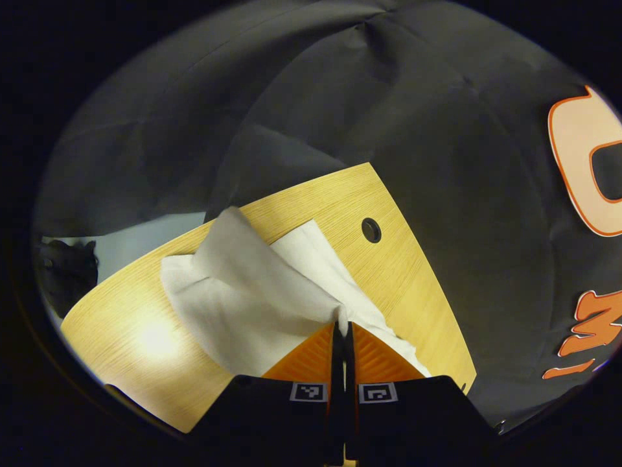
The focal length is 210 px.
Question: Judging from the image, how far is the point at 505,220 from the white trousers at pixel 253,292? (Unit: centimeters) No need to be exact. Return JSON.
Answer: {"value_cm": 47}

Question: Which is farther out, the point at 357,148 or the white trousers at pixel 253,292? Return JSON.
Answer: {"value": "point at 357,148"}

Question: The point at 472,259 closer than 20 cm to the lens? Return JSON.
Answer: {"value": false}

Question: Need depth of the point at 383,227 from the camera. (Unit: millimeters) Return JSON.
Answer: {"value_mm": 463}

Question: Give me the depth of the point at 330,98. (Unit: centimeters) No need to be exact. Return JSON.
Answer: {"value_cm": 34}

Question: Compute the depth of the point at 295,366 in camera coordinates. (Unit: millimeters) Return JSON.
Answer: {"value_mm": 85}

